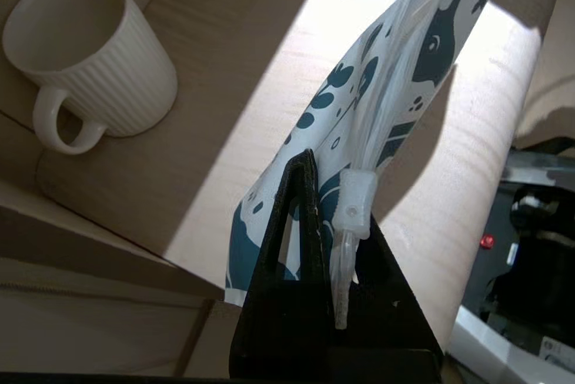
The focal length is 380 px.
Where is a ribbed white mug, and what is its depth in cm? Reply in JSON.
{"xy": [82, 44], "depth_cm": 30.0}
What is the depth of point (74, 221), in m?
0.266
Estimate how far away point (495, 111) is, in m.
0.295
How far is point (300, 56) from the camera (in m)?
0.334
